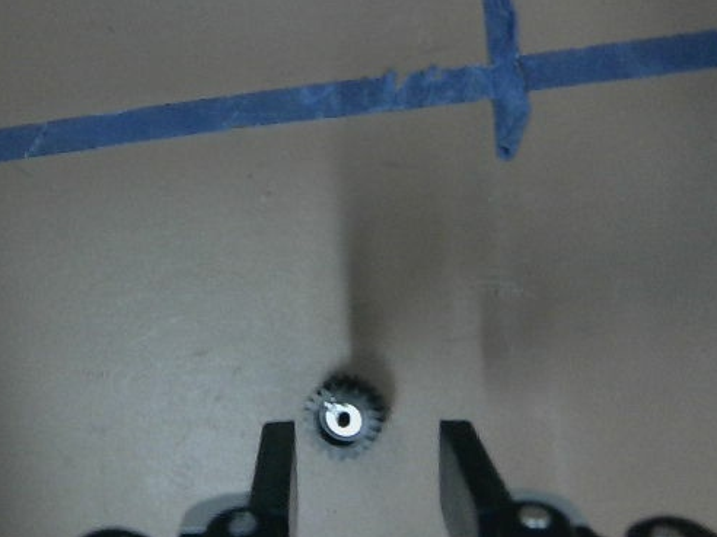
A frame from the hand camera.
Prompt: Give the along-axis distance from the fingertip plane to the small black bearing gear at (343, 418). I need it in centimetres.
Response: 3.3 centimeters

Prompt: What lateral offset do the fingertips have to make up to be aligned with the small black bearing gear at (343, 418), in centimetres?
Response: left: 0.5 centimeters

